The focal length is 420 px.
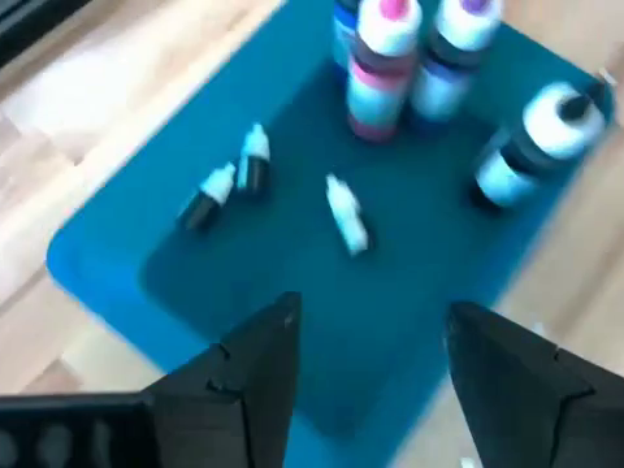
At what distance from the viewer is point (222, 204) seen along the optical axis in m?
0.275

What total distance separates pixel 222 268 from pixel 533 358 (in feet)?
0.738

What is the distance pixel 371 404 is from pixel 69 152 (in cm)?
26.2

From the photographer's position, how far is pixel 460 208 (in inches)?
11.02

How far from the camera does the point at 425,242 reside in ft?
0.899

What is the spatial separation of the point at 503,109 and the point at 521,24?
0.109 metres

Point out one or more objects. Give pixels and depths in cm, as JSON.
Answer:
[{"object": "pale vial", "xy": [347, 216], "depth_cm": 26.9}]

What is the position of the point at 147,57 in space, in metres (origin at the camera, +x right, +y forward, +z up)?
(-0.122, 0.320, 0.131)

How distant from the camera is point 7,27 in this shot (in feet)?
1.039

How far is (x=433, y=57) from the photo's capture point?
0.725 feet

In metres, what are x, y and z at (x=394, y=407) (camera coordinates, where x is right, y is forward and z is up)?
(0.045, 0.223, -0.094)

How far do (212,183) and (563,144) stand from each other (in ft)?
0.645

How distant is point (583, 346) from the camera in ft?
0.831

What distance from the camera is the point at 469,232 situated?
0.901 feet

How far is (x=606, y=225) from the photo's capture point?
0.276 meters

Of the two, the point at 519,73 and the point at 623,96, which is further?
the point at 623,96

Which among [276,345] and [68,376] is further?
[68,376]

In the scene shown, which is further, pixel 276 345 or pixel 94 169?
pixel 94 169
